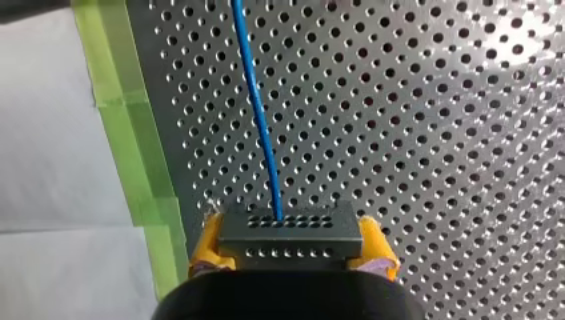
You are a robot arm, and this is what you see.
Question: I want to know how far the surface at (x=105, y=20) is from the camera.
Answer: 35.7 cm.

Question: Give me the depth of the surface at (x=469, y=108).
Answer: 34.0 cm.

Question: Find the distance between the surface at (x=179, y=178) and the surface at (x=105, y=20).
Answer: 15.4 cm.

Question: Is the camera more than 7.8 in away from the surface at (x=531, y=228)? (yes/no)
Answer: Yes.

